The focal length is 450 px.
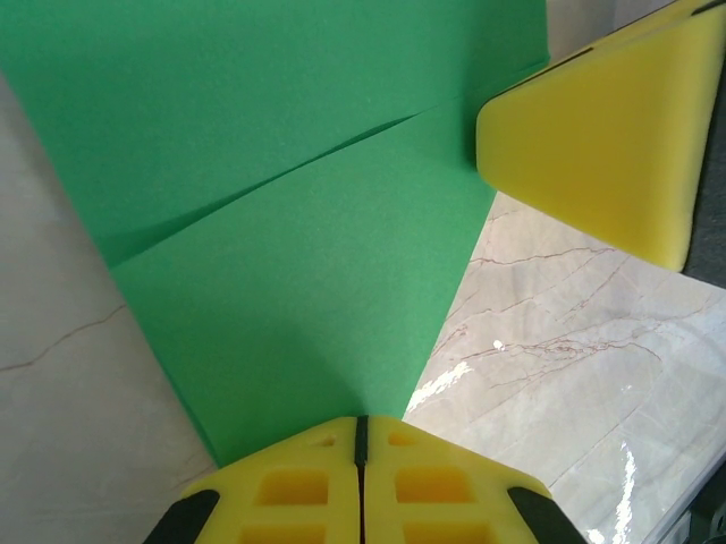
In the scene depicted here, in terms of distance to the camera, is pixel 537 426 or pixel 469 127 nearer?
pixel 469 127

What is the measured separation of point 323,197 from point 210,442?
0.149 feet

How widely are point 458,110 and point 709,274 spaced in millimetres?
49

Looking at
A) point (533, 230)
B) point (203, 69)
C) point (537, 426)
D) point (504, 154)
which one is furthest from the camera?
point (537, 426)

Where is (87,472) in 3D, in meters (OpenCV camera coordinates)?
(-0.041, 0.030, 0.067)

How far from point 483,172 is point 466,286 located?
1.04 inches

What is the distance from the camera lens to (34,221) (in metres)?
0.06

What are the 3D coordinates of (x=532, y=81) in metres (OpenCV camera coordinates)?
(0.030, -0.032, 0.074)

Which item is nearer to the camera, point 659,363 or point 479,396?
point 479,396

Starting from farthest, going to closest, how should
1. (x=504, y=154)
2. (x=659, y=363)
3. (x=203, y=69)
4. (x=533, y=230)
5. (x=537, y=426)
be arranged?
(x=659, y=363)
(x=537, y=426)
(x=533, y=230)
(x=504, y=154)
(x=203, y=69)

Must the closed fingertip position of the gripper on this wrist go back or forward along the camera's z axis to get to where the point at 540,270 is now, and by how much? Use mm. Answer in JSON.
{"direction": "forward", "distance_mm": 21}

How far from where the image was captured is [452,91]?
0.08 meters

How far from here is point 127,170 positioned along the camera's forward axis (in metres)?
0.06

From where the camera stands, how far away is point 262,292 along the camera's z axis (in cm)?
7.2

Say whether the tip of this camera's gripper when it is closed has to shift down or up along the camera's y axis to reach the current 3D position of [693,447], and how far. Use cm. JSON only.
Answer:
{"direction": "down", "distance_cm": 5.0}

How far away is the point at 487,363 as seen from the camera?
112mm

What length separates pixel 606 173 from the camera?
2.63 inches

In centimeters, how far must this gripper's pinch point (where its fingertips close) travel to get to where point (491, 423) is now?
4.5

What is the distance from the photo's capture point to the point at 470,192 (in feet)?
0.30

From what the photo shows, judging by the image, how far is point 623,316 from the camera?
144 millimetres

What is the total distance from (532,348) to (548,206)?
57 mm

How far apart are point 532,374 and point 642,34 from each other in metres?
0.09

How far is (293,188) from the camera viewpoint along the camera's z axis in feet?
0.23

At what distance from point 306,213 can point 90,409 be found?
4.4cm

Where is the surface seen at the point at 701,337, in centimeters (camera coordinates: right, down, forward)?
(14.6, 2.7, 18.6)

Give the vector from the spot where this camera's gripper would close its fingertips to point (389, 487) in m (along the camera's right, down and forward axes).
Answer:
(0.004, -0.005, -0.030)

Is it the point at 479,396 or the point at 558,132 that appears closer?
the point at 558,132
